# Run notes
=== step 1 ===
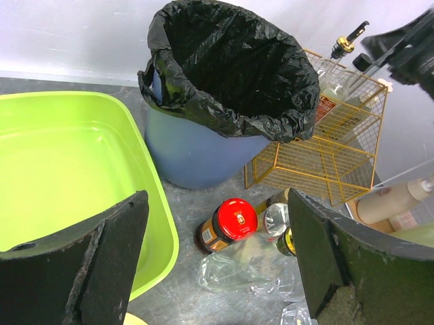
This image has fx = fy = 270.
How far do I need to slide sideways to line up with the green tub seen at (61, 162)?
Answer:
left: 0.282 m
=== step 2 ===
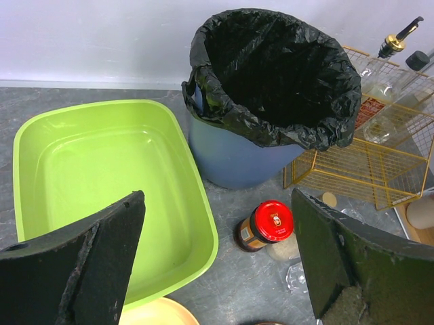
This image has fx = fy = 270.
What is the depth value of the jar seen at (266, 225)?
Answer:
0.415 m
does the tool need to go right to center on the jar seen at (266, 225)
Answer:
yes
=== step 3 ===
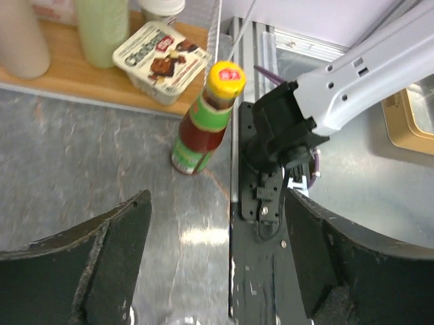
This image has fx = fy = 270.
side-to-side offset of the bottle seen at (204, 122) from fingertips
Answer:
left: 0.013 m
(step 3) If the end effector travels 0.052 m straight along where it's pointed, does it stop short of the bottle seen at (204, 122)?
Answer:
yes
